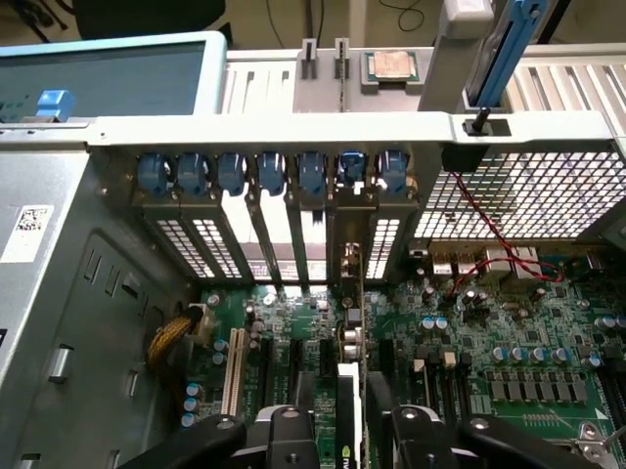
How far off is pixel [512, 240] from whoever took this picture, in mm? 263 millimetres
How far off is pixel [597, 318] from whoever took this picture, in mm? 270 millimetres
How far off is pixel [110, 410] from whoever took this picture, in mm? 185 millimetres
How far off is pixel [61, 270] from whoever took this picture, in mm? 150 millimetres
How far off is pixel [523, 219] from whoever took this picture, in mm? 240 millimetres
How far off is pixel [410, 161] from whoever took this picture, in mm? 194 millimetres
